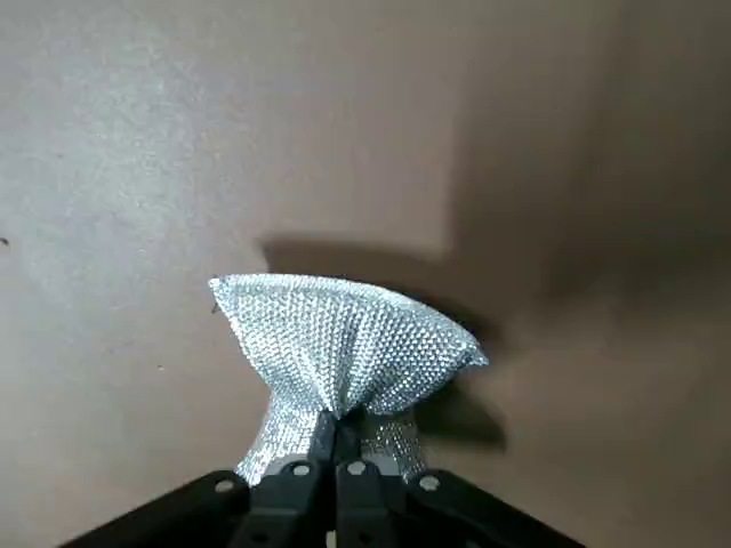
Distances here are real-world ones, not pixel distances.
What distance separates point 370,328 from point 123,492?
0.26 m

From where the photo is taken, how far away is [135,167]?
14.1cm

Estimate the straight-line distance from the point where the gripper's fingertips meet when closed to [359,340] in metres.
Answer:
0.04

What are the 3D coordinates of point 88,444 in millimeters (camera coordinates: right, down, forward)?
(-167, 101, 263)

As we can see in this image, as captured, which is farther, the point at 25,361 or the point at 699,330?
the point at 25,361

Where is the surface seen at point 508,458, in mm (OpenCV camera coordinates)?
(65, 84, 202)

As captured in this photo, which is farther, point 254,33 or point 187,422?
point 187,422

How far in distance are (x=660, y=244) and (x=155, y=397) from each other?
8.80 inches

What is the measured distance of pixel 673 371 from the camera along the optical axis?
0.15 metres

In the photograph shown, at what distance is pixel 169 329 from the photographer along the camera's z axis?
18.6 centimetres

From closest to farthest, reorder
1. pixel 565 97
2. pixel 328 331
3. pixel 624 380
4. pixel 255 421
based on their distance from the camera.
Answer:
pixel 565 97 < pixel 328 331 < pixel 624 380 < pixel 255 421

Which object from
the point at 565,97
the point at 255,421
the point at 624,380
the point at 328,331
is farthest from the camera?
the point at 255,421

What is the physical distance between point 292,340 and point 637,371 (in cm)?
12.3

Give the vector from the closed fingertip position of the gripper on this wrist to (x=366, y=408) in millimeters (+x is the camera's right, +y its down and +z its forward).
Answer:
(8, -10, -6)

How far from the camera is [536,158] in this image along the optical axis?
119 millimetres

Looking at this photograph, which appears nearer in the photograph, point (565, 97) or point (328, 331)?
point (565, 97)

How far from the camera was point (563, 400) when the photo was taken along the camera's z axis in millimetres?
173

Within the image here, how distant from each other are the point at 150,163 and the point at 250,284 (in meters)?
0.05

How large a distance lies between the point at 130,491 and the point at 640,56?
1.160 ft

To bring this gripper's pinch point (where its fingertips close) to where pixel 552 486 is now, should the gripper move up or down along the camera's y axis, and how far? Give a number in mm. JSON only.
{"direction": "down", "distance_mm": 46}

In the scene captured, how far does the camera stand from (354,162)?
128 mm

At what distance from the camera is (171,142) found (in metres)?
0.13

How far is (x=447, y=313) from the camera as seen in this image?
15.5 centimetres

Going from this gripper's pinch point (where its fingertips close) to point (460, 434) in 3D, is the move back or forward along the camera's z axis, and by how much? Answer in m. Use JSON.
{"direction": "forward", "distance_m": 0.040}

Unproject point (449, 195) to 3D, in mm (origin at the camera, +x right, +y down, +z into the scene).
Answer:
(24, -23, 129)

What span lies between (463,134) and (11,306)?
0.21 m

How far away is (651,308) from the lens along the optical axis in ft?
0.46
